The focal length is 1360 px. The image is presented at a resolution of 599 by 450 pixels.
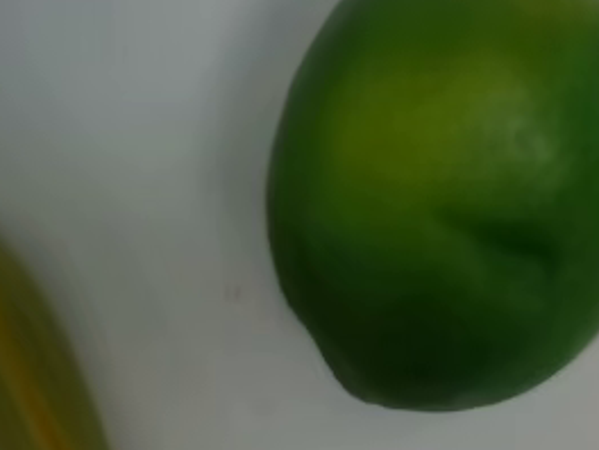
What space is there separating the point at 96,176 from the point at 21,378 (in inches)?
1.86

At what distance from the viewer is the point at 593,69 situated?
214 mm

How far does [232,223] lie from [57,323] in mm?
49

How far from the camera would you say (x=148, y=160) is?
293 millimetres

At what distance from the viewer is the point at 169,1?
0.28 meters

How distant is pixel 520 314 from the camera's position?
220mm

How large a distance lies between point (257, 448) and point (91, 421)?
37mm

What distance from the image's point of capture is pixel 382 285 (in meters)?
0.22

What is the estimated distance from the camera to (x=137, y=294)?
0.982ft

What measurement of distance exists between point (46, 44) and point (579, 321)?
0.13 m

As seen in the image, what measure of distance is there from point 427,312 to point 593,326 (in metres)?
0.03

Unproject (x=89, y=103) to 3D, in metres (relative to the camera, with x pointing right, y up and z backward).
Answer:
(-0.046, 0.026, -0.294)

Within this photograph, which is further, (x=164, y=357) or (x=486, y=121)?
(x=164, y=357)

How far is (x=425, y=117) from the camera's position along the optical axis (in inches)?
8.27

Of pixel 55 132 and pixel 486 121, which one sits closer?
pixel 486 121

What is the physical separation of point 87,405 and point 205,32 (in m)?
0.09

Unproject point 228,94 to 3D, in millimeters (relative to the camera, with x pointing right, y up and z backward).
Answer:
(-15, 27, -285)

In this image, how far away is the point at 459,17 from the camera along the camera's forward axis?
0.699 feet

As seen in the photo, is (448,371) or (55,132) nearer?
(448,371)

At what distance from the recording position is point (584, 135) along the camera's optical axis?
0.698ft

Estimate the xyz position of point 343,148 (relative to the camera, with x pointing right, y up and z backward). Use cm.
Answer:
(0.7, 1.2, -21.4)
